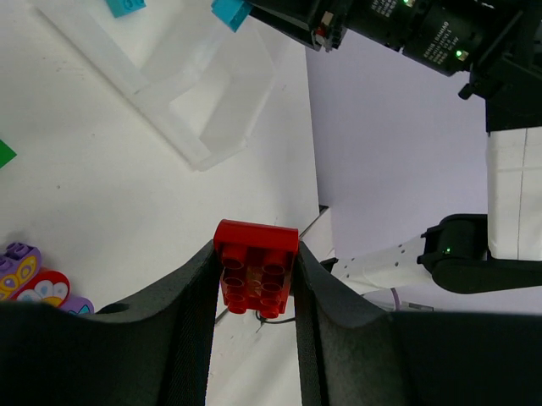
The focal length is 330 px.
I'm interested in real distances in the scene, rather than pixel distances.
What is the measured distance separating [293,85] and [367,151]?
9.57 inches

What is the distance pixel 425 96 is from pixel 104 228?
25.91 inches

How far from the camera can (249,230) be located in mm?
126

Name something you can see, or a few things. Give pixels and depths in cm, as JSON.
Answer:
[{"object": "red brick", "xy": [255, 260], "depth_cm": 12.7}]

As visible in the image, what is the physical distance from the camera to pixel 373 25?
0.270m

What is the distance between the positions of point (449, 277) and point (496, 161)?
0.575ft

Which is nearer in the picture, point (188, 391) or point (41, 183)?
point (188, 391)

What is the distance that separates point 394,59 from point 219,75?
0.407m

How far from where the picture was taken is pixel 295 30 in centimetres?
31.1

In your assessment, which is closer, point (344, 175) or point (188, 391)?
point (188, 391)

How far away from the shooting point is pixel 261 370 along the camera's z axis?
0.694 m

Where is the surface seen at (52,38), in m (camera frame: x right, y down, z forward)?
(-0.199, -0.153, 0.300)

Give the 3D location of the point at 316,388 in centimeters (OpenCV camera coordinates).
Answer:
(1.0, 4.1, 7.3)

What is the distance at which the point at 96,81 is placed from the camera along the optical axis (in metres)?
0.339

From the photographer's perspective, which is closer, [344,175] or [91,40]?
[91,40]

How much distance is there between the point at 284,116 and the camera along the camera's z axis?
68.8 centimetres

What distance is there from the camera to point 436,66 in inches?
10.88

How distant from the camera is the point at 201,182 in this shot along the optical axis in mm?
489
